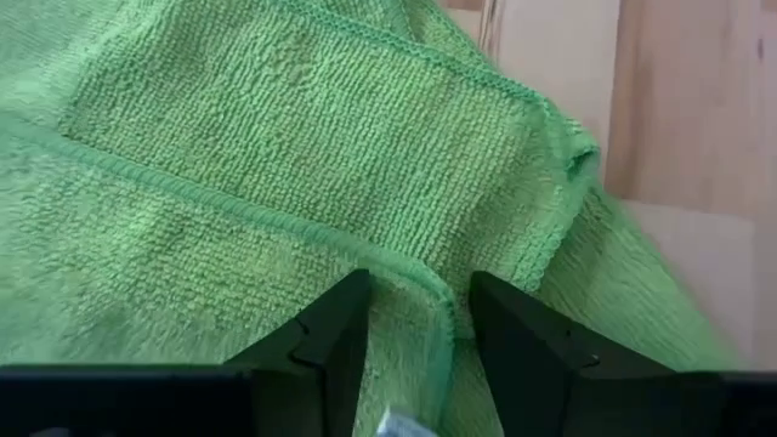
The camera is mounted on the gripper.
fingertip offset to the folded hem at pixel [413, 273]: 0.4 centimetres left; 0.6 centimetres up; 0.2 centimetres back
